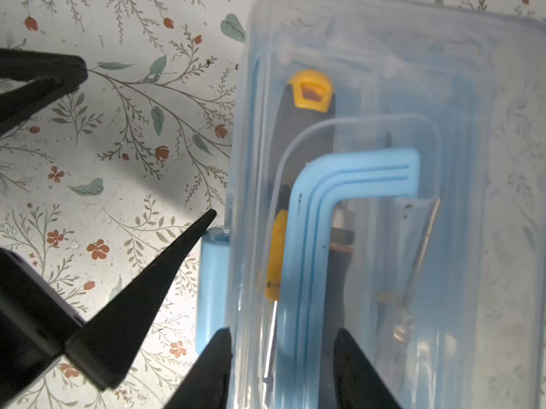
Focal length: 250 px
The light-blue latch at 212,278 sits 11.5 cm from the camera.
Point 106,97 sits 21.9 cm from the camera.
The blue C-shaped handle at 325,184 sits 10.1 cm from the camera.
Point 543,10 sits 22.9 cm from the camera.
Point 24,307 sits 10.8 cm from the camera.
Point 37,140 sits 21.8 cm from the camera.
